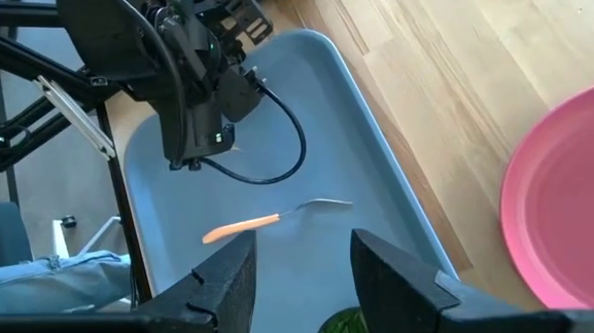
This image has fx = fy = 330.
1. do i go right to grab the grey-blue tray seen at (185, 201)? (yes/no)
No
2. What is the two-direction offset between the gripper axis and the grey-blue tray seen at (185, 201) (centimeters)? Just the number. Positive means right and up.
(-14.2, -13.7)
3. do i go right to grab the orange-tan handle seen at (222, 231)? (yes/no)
No
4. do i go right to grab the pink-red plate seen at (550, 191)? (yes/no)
Yes
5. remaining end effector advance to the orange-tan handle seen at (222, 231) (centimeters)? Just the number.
30.6
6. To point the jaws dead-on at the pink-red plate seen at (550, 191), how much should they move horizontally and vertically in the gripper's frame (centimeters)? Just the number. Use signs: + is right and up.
(25.7, -6.3)
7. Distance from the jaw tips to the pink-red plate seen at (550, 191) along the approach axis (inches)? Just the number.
8.1
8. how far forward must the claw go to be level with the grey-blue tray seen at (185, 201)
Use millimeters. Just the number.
349
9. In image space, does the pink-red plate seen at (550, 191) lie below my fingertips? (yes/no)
No
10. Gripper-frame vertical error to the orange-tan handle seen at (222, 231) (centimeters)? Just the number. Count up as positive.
-16.2
